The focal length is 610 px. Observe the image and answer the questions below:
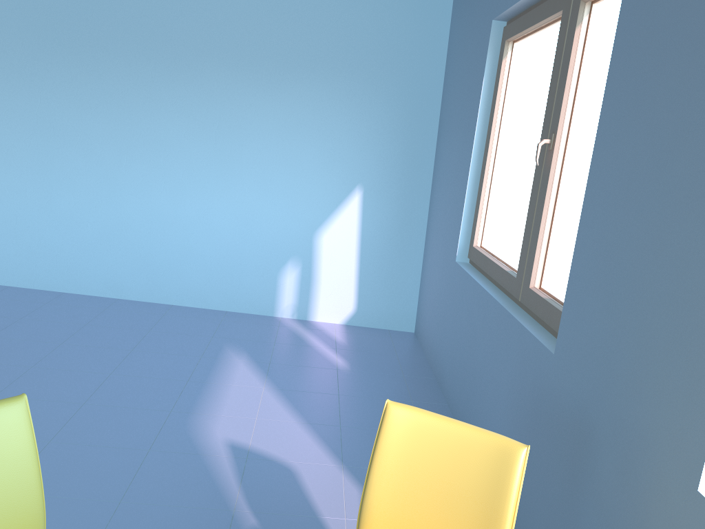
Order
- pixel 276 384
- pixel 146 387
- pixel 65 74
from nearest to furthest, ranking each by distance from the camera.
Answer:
pixel 146 387
pixel 276 384
pixel 65 74

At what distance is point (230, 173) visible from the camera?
13.9 feet

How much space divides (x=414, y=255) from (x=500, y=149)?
4.48ft

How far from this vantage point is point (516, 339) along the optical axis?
2282 mm

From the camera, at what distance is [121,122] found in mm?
4173

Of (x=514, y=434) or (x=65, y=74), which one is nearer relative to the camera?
(x=514, y=434)

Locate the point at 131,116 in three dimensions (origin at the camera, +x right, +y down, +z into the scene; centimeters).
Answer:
(-151, -101, 417)

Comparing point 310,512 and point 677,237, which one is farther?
point 310,512

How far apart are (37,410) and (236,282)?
1.85m

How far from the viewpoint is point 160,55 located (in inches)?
164

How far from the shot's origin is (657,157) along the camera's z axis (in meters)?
1.45

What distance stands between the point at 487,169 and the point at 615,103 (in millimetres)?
1467

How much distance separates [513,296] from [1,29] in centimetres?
378

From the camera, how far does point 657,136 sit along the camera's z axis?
1459mm

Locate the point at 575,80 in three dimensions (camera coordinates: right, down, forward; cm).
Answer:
(81, -66, 220)

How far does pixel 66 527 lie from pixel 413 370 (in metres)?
2.14

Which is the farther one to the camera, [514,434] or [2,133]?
[2,133]

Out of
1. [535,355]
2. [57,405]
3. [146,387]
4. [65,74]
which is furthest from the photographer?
[65,74]

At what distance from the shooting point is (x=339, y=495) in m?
2.28

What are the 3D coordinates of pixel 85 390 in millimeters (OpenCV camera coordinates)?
(-1263, 595, 2890)

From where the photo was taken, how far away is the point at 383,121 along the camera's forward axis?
4277 mm

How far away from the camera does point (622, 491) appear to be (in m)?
1.45

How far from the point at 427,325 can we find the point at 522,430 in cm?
184
